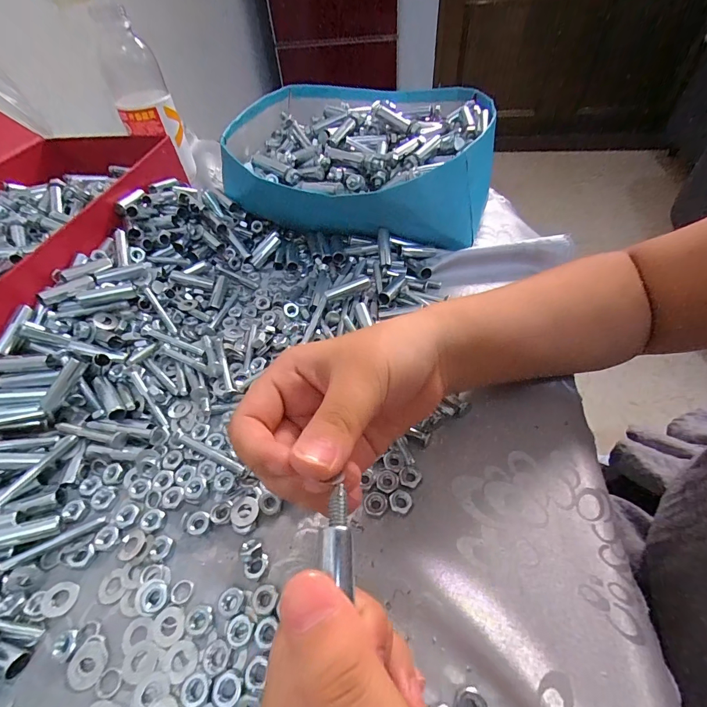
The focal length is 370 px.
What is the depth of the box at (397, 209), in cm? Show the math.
Edge pixels: (220, 142), (492, 171)
Real size ≈ 31.4 cm
Apparent size = sqrt((492 - 220)^2 + (171 - 142)^2) = 274 px
Depth = focal length * real size / apparent size = 370 * 31.4 / 274 = 42.4 cm
